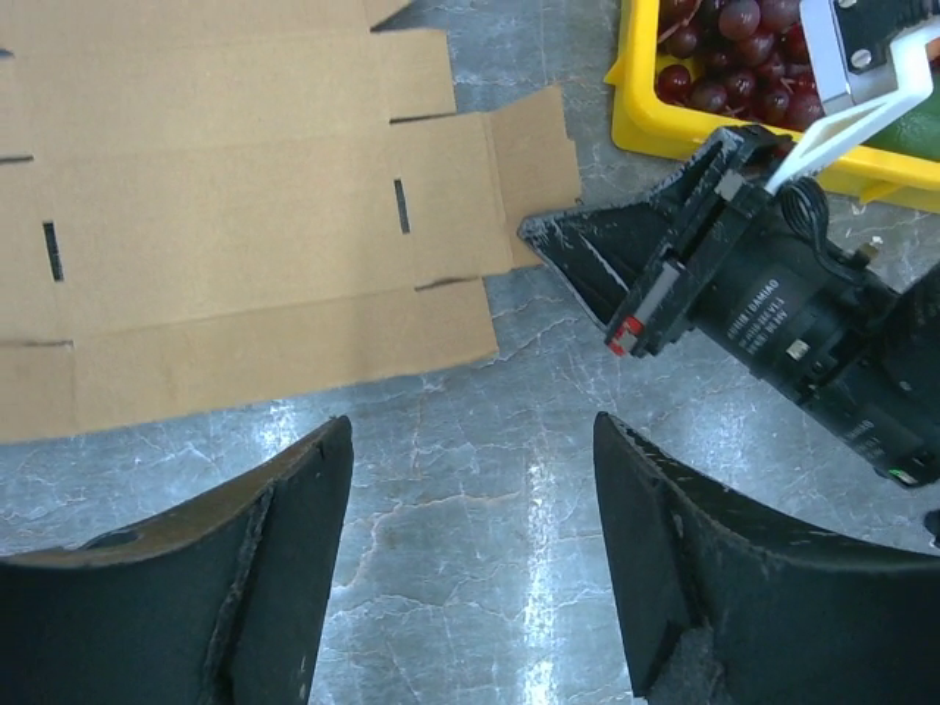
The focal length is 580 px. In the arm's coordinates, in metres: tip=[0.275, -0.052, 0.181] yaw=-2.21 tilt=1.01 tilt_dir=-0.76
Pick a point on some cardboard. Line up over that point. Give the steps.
Cardboard: pixel (210, 157)
Going straight down, the gripper lands at: (416, 428)
Gap right in the image ≈ -0.112 m
Gap up in the image ≈ 0.144 m
Image right, in the arm's axes = (cos(yaw), sin(yaw)) = (cos(-2.21), sin(-2.21)) = (-0.597, -0.803)
Image up, in the arm's axes = (-sin(yaw), cos(yaw)) = (0.803, -0.597)
Move = gap right × image right + gap up × image up = -0.112 × (-0.597, -0.803) + 0.144 × (0.803, -0.597) = (0.182, 0.004) m
Target = tip + move = (0.275, -0.052) + (0.182, 0.004) = (0.457, -0.048) m
Distance to move = √(0.182² + 0.004²) = 0.182 m
Lined up to begin with (within 0.02 m)? 0.182 ≥ 0.02, so no
